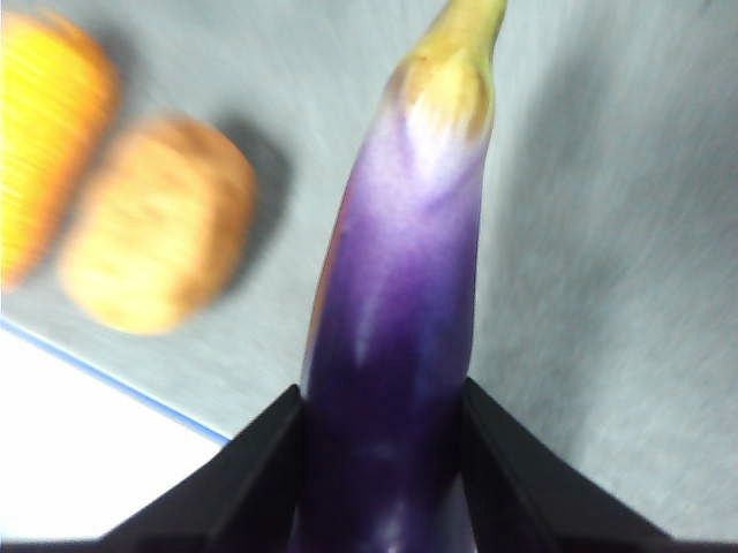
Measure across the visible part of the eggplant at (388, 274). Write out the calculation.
Physical size ≈ 3.0 cm
Edges: (324, 266), (475, 286)
Size in pixels = √((475 − 324)² + (286 − 266)²) = 152 px
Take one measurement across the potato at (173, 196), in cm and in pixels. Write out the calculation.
Physical size ≈ 9.2 cm
Edges: (120, 330), (203, 124)
Size in pixels = √((203 − 120)² + (330 − 124)²) = 222 px
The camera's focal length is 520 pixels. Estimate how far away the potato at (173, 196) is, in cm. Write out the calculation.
Distance from the camera = focal length × physical size / size in pixels = 520 × 9.2 / 222 = 21.5 cm
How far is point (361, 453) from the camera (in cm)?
9.0
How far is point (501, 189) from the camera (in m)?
0.223
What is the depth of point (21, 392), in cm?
27.4
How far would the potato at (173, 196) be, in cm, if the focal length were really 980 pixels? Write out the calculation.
Distance from the camera = focal length × physical size / size in pixels = 980 × 9.2 / 222 = 40.6 cm
